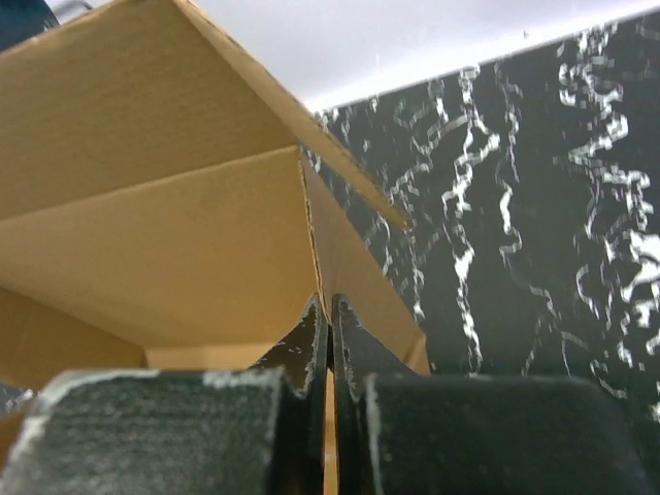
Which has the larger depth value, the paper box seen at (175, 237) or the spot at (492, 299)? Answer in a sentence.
Ranking the paper box seen at (175, 237) and the spot at (492, 299) by depth, the farther comes out as the spot at (492, 299).
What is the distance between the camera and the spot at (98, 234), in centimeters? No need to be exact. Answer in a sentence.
Looking through the camera, the spot at (98, 234) is about 19 cm away.
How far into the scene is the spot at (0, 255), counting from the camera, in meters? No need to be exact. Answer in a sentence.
The camera is separated from the spot at (0, 255) by 0.21 m.
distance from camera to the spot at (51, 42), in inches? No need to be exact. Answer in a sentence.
The depth of the spot at (51, 42) is 4 in.
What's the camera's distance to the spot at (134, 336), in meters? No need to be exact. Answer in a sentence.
The spot at (134, 336) has a depth from the camera of 0.31 m.
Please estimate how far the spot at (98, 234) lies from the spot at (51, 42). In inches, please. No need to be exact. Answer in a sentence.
A string stretched from the spot at (98, 234) to the spot at (51, 42) would measure 4 in.
